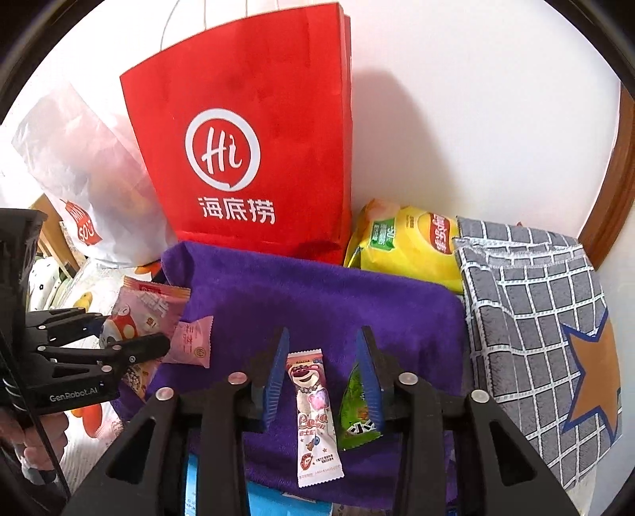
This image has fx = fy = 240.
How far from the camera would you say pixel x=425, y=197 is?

It's 312 mm away.

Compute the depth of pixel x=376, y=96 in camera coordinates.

Approximately 231 mm.

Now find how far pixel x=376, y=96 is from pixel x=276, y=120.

roughly 152 mm

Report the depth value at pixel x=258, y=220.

Somewhere near 239 mm.

